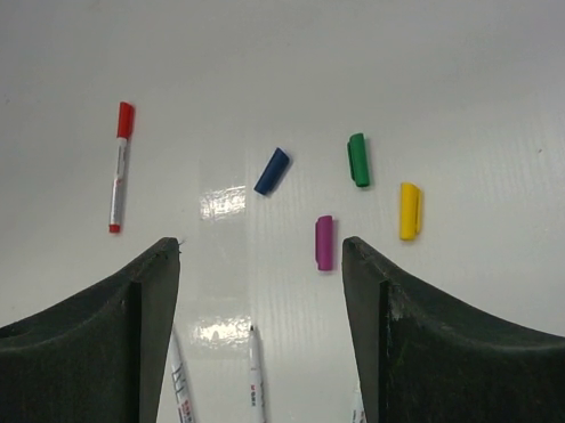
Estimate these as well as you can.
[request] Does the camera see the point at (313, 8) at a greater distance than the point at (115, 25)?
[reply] No
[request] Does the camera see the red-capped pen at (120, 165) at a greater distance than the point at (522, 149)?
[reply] Yes
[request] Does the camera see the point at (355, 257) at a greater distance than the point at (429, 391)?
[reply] Yes
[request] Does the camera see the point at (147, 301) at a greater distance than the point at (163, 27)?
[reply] No
